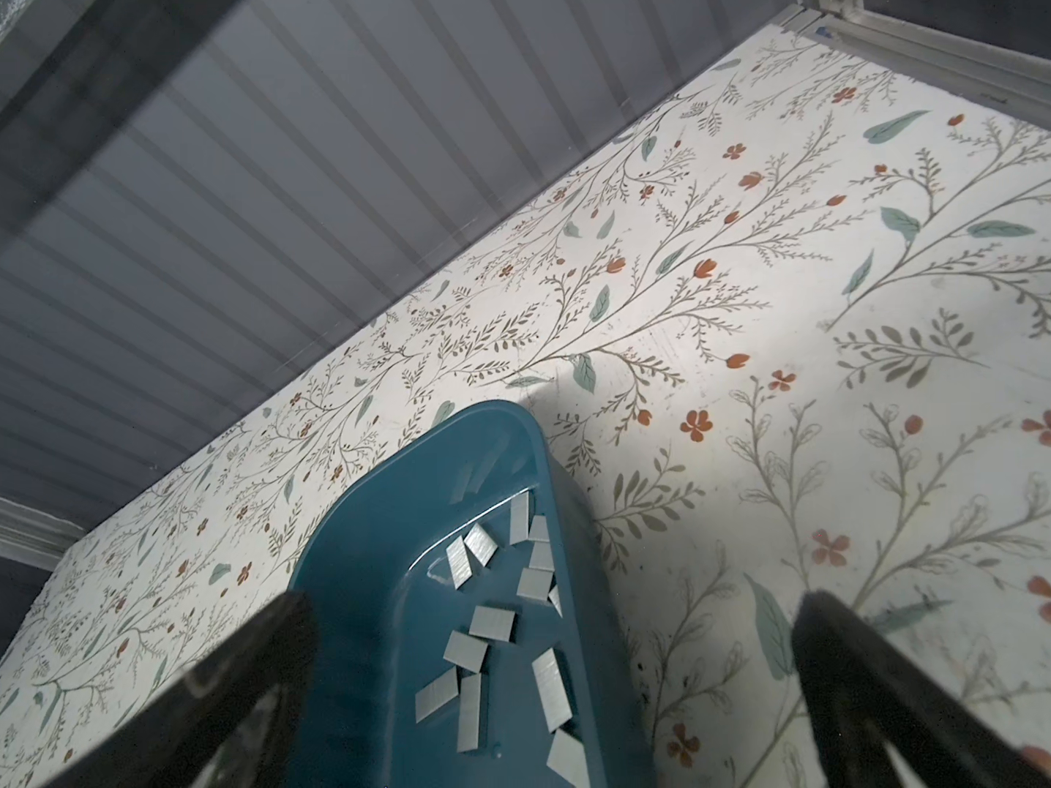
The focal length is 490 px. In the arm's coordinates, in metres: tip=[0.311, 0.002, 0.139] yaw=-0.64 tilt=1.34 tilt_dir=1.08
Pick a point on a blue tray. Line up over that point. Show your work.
Blue tray: pixel (365, 594)
Where the gripper would land: (752, 744)
Error right in the picture ≈ -0.192 m
Error up in the picture ≈ 0.080 m
Picture right, in the arm's axes = (cos(yaw), sin(yaw)) = (cos(-0.64), sin(-0.64)) = (0.802, -0.597)
Picture up, in the arm's axes = (-sin(yaw), cos(yaw)) = (0.597, 0.802)
Move = error right · picture right + error up · picture up = -0.192 · (0.802, -0.597) + 0.080 · (0.597, 0.802) = (-0.106, 0.179) m
Goal = tip + move = (0.311, 0.002) + (-0.106, 0.179) = (0.205, 0.181) m
Distance to move = √((-0.106)² + 0.179²) = 0.208 m
Already lined up (within 0.02 m)? 0.208 ≥ 0.02, so no
